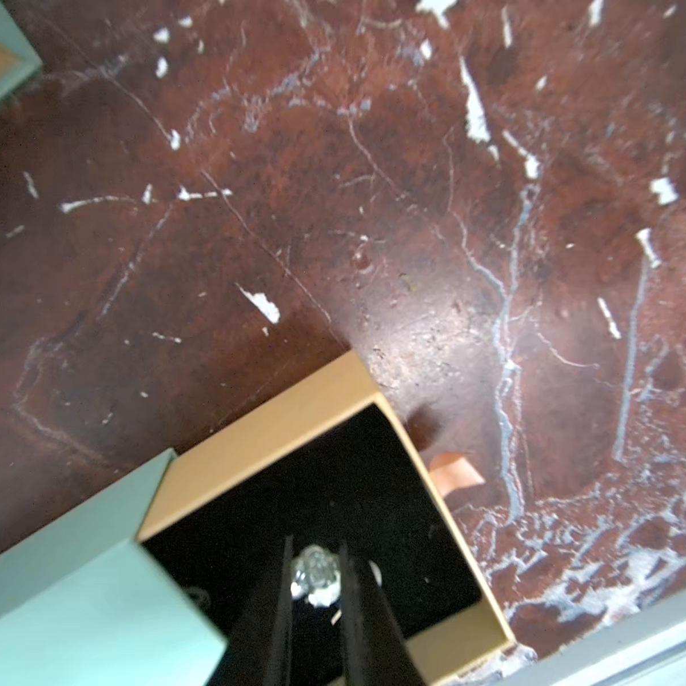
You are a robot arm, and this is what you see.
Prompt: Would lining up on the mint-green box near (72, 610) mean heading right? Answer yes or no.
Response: no

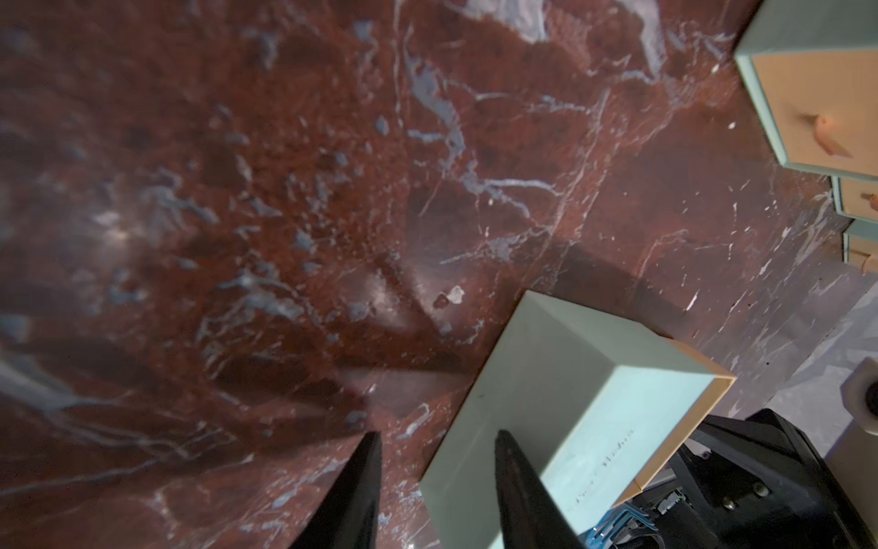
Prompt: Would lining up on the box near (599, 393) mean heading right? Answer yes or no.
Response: yes

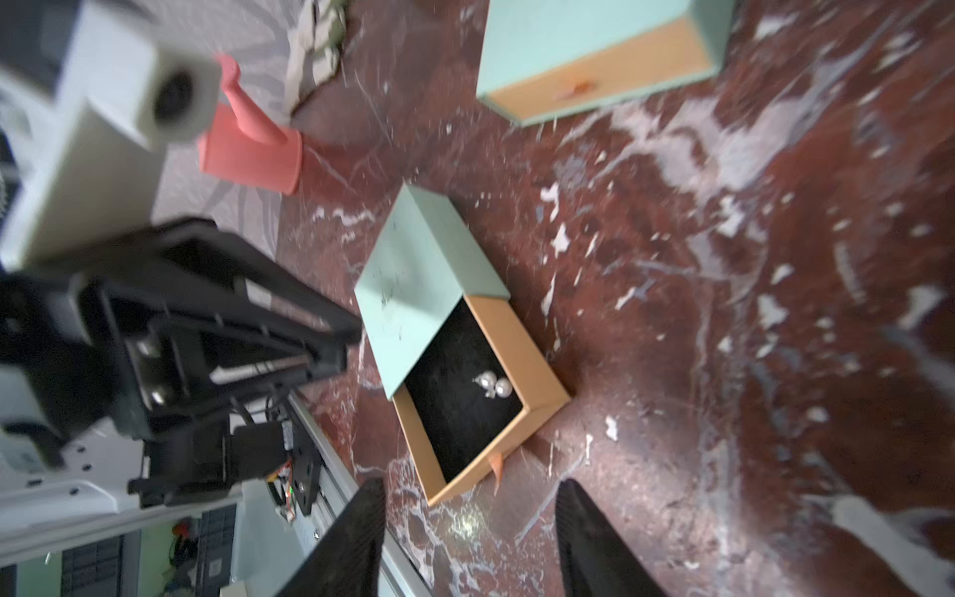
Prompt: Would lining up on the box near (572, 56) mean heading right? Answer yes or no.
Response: yes

